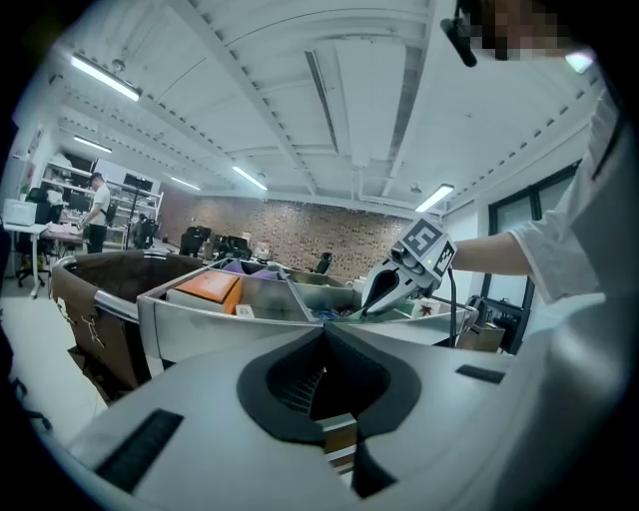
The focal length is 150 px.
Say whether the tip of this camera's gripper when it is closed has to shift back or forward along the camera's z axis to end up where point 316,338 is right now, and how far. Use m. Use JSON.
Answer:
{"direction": "back", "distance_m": 0.020}

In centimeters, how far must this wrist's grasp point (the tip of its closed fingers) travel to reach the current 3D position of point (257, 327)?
9.3

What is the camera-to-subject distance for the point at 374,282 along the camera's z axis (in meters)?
0.275

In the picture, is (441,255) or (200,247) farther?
(200,247)

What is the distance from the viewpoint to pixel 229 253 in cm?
204.0

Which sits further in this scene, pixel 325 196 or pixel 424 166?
pixel 325 196

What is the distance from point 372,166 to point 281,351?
9.748 ft

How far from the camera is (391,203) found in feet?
10.644

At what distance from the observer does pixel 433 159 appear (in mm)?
1741

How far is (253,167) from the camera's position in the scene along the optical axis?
3.133 meters

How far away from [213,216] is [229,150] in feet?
8.256

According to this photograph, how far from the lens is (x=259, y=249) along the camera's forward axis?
376.8 cm

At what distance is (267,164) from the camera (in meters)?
2.949

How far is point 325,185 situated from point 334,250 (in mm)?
1640

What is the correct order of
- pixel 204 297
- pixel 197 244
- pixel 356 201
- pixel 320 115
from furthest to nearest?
pixel 356 201 > pixel 197 244 > pixel 320 115 > pixel 204 297

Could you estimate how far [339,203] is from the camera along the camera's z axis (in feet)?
11.921

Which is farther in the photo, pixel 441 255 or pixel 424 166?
pixel 424 166

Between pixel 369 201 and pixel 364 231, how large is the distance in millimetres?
727

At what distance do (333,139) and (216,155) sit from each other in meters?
2.520

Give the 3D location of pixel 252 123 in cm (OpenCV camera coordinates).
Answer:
(-104.0, -198.8, 173.0)

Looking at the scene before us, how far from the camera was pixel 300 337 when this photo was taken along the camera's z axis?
85 mm

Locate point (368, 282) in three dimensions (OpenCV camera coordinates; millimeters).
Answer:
(92, 55, 280)

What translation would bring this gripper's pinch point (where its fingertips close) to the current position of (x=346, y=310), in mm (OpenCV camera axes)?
(69, 115, 318)

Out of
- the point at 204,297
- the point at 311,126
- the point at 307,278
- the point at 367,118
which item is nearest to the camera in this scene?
the point at 204,297

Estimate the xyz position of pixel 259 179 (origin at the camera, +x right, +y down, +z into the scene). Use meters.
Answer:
(-1.398, -1.707, 3.061)

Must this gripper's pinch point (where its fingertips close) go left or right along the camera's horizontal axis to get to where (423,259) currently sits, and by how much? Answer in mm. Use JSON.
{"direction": "right", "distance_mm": 145}

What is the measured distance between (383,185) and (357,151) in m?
1.430
